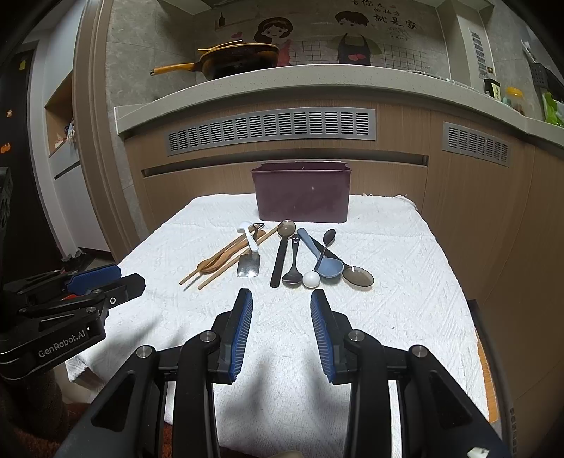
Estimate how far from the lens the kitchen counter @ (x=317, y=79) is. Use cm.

Roughly 39 cm from the viewpoint.

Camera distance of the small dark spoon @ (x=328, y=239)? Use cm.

About 35 cm from the camera.

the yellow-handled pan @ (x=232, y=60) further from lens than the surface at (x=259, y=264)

yes

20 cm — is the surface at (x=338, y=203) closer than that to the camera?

no

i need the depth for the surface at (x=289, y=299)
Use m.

I'd say 0.25 m.

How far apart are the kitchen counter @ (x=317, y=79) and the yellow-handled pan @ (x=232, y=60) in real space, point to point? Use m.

About 0.37 m.

